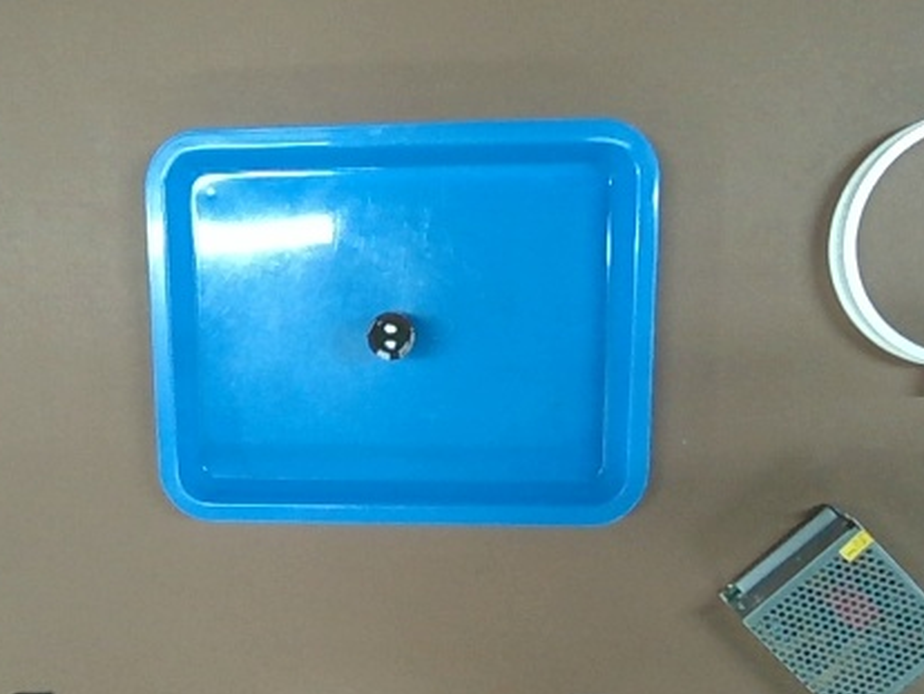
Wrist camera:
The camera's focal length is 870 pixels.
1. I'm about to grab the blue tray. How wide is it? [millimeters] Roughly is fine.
331
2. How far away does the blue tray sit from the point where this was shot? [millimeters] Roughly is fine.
606
